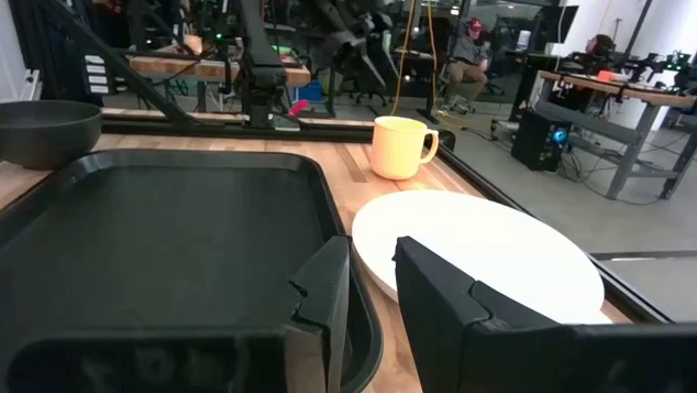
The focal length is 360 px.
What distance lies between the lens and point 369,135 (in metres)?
0.767

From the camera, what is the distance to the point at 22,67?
58.8cm

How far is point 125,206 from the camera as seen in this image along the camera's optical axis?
42.4cm

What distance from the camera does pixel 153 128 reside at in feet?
2.201

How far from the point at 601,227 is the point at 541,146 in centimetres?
94.4

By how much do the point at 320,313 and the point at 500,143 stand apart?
4.117 metres

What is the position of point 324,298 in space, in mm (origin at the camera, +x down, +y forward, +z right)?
(19, 68, -4)

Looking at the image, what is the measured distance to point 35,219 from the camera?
0.378m

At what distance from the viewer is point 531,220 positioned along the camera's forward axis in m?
0.465

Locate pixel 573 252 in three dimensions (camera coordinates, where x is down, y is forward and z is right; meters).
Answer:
(0.064, 0.407, 0.256)

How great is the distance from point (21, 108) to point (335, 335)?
0.691 meters

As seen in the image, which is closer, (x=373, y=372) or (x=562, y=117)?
(x=373, y=372)

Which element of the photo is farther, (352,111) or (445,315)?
(352,111)

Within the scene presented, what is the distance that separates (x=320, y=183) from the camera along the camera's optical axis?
49.1cm

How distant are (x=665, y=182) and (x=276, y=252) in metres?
3.842

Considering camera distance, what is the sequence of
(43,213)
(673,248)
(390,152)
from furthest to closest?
(673,248), (390,152), (43,213)

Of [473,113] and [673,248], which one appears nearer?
[673,248]

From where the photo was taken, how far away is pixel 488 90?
4.282 m

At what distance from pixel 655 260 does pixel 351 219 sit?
2402mm

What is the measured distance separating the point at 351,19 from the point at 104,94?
150.2 centimetres

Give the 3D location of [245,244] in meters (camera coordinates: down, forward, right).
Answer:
(0.052, 0.384, -0.110)

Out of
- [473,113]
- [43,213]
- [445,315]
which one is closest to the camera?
[445,315]

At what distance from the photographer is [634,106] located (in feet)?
9.267
